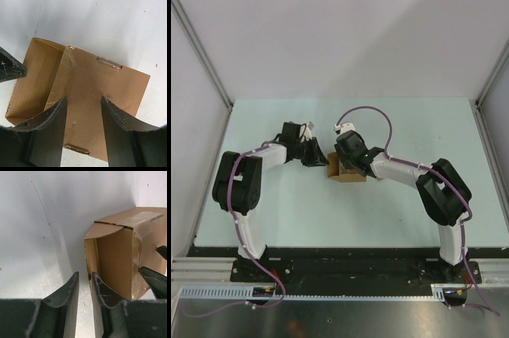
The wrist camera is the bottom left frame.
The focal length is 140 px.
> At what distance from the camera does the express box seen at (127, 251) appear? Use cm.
~15.3 cm
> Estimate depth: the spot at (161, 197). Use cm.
~27.7 cm
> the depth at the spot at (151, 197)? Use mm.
~252 mm
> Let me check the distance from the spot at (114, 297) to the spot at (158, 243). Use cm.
~14.6 cm
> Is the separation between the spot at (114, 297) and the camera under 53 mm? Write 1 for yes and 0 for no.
0
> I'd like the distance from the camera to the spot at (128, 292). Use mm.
~179 mm
